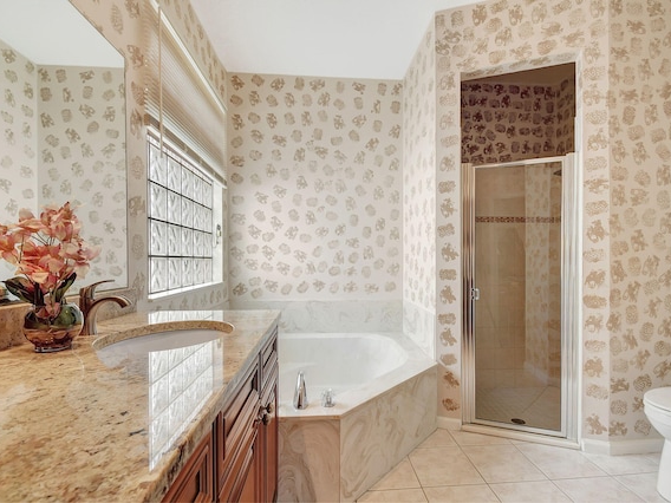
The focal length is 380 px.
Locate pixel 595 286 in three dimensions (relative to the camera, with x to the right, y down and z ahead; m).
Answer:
(1.44, 0.19, 2.05)

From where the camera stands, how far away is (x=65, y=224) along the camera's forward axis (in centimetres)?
96

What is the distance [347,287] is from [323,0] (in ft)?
6.58

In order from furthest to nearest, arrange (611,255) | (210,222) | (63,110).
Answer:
(210,222) > (611,255) > (63,110)

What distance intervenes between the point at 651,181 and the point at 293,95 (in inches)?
98.5

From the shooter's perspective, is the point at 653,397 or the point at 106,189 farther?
the point at 653,397

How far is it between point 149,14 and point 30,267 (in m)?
1.38

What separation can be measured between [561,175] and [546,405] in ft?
4.70

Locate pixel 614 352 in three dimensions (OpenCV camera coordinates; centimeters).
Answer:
(153, 55, 204)

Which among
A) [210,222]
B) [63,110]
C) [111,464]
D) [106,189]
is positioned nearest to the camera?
[111,464]

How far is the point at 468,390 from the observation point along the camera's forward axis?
92.3 inches

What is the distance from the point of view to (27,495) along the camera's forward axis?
1.25ft

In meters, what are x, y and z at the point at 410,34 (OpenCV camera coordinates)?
(0.51, -1.46, 2.52)

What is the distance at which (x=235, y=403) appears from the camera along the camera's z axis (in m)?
0.88

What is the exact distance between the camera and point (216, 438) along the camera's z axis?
74 cm

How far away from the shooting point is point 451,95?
2.31 meters

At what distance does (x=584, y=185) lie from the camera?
208 cm

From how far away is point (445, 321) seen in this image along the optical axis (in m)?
2.34

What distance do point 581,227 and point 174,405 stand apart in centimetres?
223

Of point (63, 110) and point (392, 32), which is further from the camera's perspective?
point (392, 32)

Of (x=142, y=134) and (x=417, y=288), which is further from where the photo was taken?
(x=417, y=288)

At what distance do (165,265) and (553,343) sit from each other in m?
2.39

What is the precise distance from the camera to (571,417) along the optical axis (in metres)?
2.17
